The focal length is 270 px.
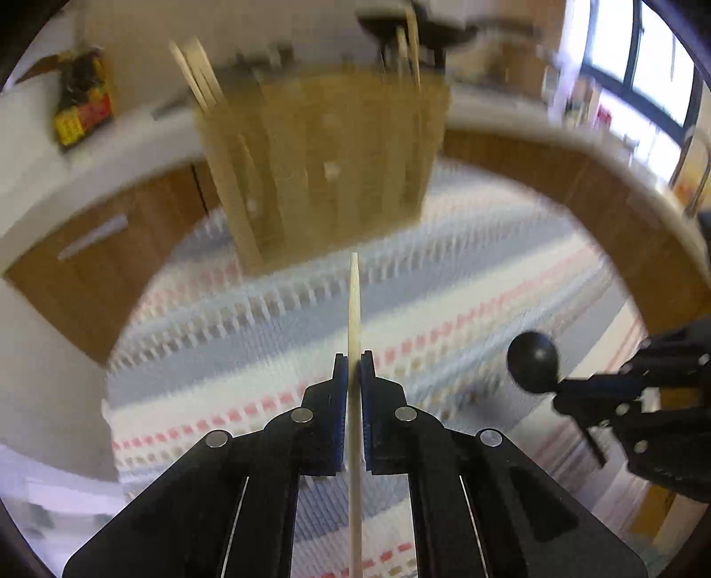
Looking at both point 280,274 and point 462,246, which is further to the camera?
point 462,246

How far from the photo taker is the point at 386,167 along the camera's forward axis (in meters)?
0.20

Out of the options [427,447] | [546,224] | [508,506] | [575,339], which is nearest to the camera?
[508,506]

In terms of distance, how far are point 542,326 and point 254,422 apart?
0.820 ft

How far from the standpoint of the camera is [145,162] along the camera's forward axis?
21.0 cm

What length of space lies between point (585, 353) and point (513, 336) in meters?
0.09

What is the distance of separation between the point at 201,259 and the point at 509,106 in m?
0.57

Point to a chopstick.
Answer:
[354,307]

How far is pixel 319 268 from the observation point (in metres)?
0.23

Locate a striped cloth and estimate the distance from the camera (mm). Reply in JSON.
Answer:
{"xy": [276, 329], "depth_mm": 197}

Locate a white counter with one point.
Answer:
[89, 178]

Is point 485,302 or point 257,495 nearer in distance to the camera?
point 257,495

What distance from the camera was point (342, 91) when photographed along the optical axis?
130 mm

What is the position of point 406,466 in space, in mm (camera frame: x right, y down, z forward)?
(14, 48, 64)

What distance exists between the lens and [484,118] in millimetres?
360

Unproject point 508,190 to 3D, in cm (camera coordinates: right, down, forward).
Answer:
(22.7, -15.4, 33.9)

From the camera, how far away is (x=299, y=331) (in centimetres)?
19.7

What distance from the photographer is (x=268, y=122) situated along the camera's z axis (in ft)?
0.43

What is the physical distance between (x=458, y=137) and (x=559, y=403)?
0.43 m

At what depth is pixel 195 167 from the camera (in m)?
0.26
